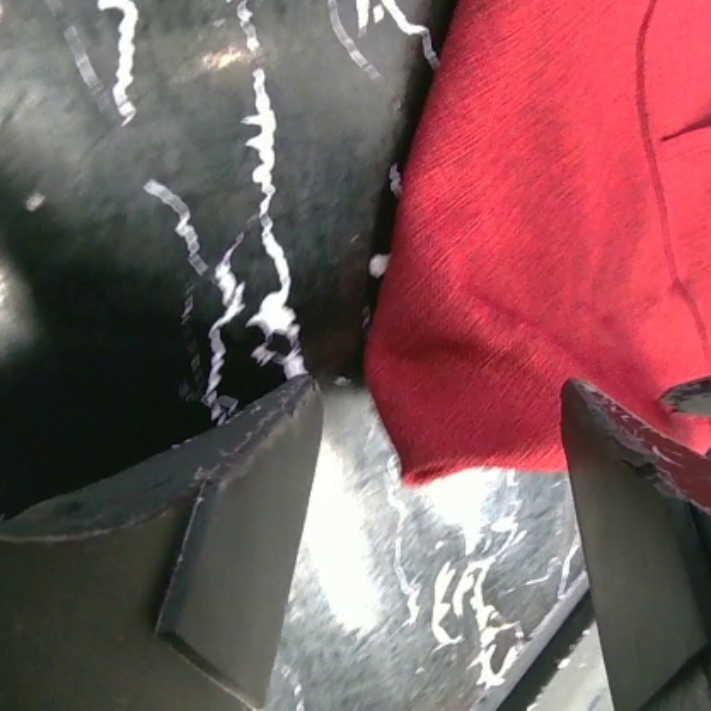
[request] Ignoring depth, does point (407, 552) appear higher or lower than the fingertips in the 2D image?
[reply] Lower
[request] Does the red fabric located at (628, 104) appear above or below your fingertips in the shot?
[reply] Above
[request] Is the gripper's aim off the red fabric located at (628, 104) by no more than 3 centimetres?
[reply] Nope
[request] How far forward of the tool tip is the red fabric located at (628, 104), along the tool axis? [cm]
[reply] About 11.0 centimetres
